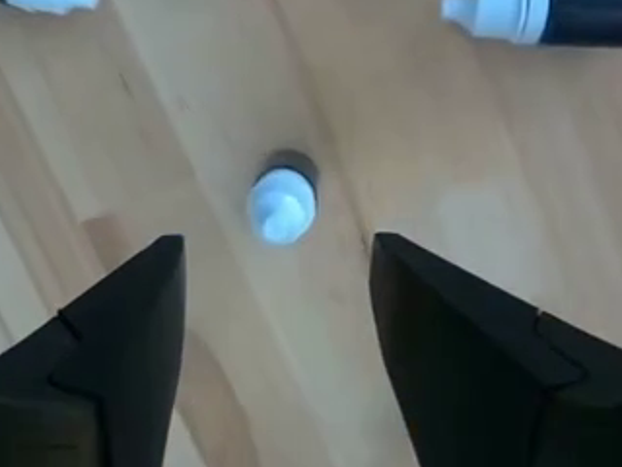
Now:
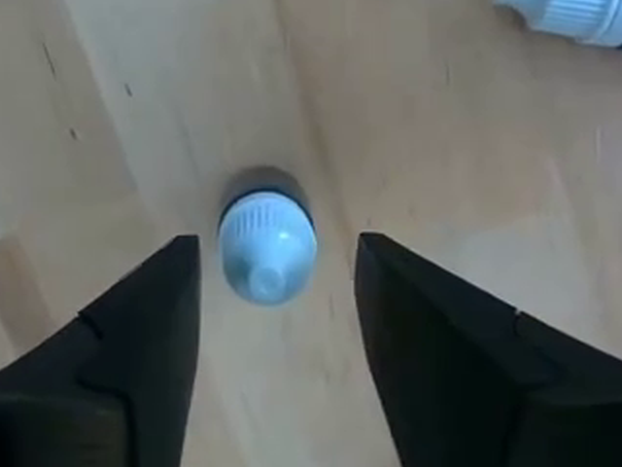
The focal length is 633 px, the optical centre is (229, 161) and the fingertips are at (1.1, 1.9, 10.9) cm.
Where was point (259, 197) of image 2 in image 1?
[275, 173]
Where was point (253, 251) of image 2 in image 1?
[268, 210]
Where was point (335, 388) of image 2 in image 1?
[348, 309]
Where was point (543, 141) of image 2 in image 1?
[494, 118]
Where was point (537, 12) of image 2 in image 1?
[471, 24]
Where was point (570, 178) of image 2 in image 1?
[519, 144]
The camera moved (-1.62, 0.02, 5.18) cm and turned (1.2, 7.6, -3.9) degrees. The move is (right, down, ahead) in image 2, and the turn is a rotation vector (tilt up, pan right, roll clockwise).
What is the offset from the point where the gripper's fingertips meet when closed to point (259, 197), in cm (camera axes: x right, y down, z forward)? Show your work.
Match in image 1: (275, 173)
Lens distortion: small
Corrected for the turn = (275, 173) rotated by (-1.2, -7.6, 3.9) degrees = (190, 187)
Disparity in x = 190 − 259 = -69 px
Pixels from centre = 190 − 229 = -39 px
Depth = (focal length × move right − pixels from centre × move ahead) ÷ disparity = (633 × (-1.62) − (-39) × 5.18) ÷ (-69) = (-1025.46 − (-202.02)) ÷ (-69) = -823.44 ÷ (-69) = 11.9 cm
Right of the camera = (x − centre x) × depth ÷ focal length = (259 − 229) × 11.9 ÷ 633 = 0.6 cm
Down from the camera = (y − centre y) × depth ÷ focal length = (197 − 161) × 11.9 ÷ 633 = 0.7 cm
Offset = (right, down, depth) − fingertips = (0.6, 0.7, 11.9) − (1.1, 1.9, 10.9) = (-0.5, -1.2, 1.0) cm
Between the fingers? maybe
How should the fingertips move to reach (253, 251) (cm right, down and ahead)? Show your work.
Match in image 1: (268, 210)
Lens distortion: small
Corrected for the turn = (268, 210) rotated by (-1.2, -7.6, 3.9) degrees = (180, 223)
Disparity in x = 180 − 253 = -73 px
Pixels from centre = 180 − 229 = -49 px
Depth = (focal length × move right − pixels from centre × move ahead) ÷ disparity = (633 × (-1.62) − (-49) × 5.18) ÷ (-73) = (-1025.46 − (-253.82)) ÷ (-73) = -771.64 ÷ (-73) = 10.6 cm
Right of the camera = (x − centre x) × depth ÷ focal length = (253 − 229) × 10.6 ÷ 633 = 0.4 cm
Down from the camera = (y − centre y) × depth ÷ focal length = (251 − 161) × 10.6 ÷ 633 = 1.5 cm
Offset = (right, down, depth) − fingertips = (0.4, 1.5, 10.6) − (1.1, 1.9, 10.9) = (-0.7, -0.4, -0.3) cm
Between the fingers? yes
